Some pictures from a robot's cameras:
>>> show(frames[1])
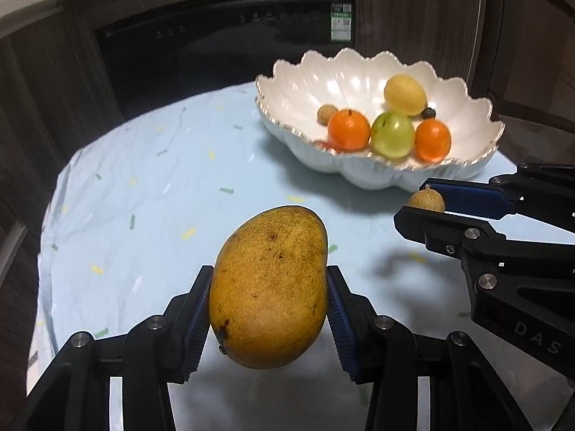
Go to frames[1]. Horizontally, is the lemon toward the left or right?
right
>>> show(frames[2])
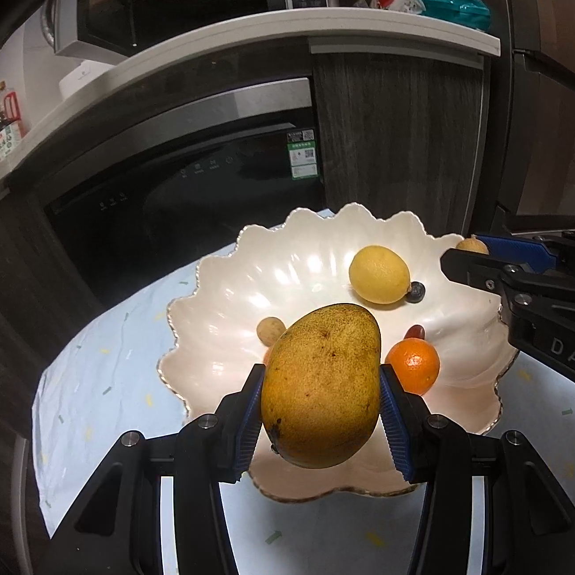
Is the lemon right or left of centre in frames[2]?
right
